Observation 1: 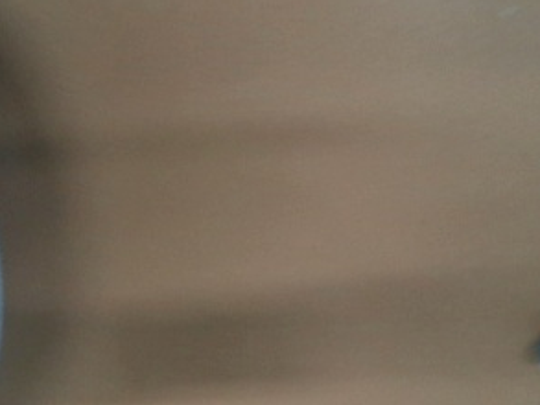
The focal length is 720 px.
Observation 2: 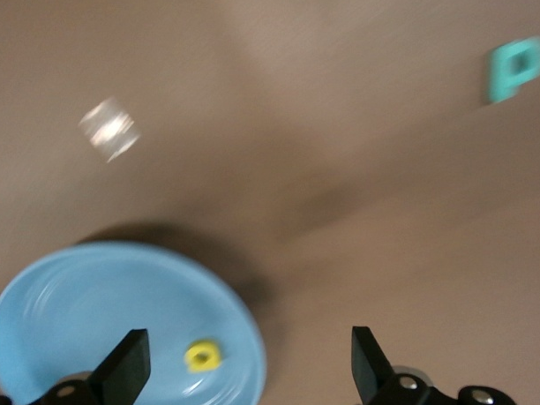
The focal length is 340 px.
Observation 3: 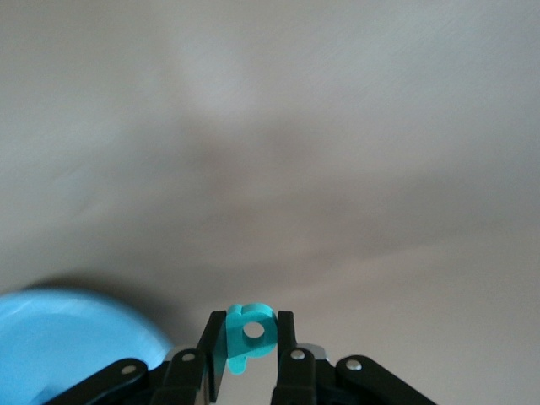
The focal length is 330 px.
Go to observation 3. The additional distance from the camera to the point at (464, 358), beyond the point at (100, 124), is 0.049 metres.
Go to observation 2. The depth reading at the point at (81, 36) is 0.201 metres.
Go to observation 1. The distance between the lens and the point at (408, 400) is 0.227 metres.
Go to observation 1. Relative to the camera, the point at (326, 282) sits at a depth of 0.209 metres.
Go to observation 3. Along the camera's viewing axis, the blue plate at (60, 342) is 0.267 metres out.
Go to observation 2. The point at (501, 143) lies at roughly 0.216 metres from the camera.
